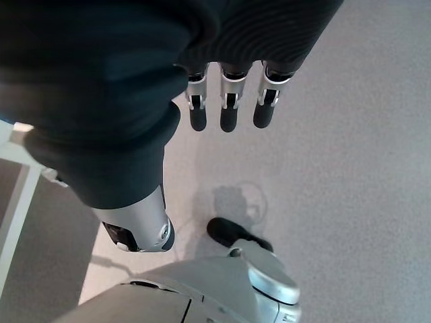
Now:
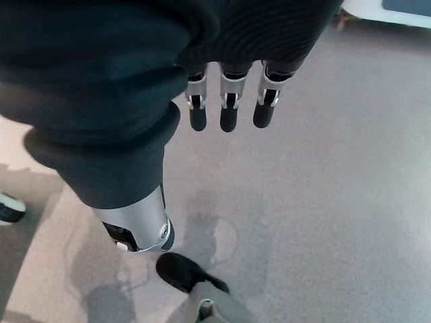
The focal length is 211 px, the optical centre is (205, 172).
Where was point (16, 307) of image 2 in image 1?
[100, 252]
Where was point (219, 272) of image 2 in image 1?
[263, 235]
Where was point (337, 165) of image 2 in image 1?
[394, 135]
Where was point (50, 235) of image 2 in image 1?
hidden
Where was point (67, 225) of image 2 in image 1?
hidden
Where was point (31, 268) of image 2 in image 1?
hidden
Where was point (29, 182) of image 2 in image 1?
hidden
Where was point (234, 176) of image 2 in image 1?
[279, 148]
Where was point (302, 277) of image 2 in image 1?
[343, 244]
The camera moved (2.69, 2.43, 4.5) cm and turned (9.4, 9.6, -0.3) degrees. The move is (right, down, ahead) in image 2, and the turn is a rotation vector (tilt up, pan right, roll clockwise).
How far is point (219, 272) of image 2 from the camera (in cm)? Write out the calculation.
Same point in image 1: (263, 235)
Lens distortion: small
With the camera's turn undone = (263, 235) rotated by (-9.4, -9.6, 0.3) degrees = (228, 273)
Parallax in x = 228 - 219 = 9 px, too small to triangulate
Depth by eye ~ 54.8 cm
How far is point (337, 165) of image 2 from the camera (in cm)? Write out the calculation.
Same point in image 1: (394, 135)
Lens distortion: small
With the camera's turn undone = (394, 135) rotated by (-9.4, -9.6, 0.3) degrees = (336, 173)
Parallax in y = 173 - 165 = 8 px, too small to triangulate
Depth by eye ~ 66.7 cm
